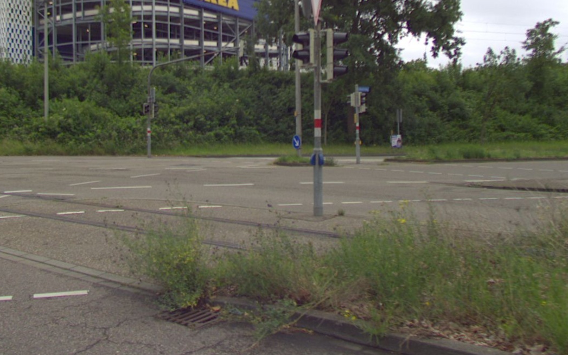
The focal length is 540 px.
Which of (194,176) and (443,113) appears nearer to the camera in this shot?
(194,176)

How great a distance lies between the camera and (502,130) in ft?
166

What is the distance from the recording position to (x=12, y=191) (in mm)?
13000

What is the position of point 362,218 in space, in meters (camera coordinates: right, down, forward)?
(1.28, 0.66, 9.59)

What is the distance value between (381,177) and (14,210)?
12.6 m

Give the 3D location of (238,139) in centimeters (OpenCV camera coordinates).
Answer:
(-323, -265, 3848)

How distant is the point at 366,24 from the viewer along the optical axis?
39.9m

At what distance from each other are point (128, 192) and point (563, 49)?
54351 mm

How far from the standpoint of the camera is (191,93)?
39874 mm

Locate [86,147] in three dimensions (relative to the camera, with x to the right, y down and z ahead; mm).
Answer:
(-12499, -1767, 32986)

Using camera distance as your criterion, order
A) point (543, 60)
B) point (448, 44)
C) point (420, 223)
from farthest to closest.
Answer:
point (543, 60) > point (448, 44) > point (420, 223)

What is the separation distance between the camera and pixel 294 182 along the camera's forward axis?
16.8 m

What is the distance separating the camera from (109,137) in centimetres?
3412

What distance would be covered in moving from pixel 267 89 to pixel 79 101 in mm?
14782

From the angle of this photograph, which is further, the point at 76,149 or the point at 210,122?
the point at 210,122

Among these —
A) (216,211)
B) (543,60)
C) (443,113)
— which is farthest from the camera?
(543,60)

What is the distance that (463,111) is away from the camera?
5140 centimetres

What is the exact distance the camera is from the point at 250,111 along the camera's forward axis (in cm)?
4148

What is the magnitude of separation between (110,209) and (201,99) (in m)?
32.0

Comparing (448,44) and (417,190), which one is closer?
(417,190)

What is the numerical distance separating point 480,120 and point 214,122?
1035 inches

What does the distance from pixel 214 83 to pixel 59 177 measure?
31.3m

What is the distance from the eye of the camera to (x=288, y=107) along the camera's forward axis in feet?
148
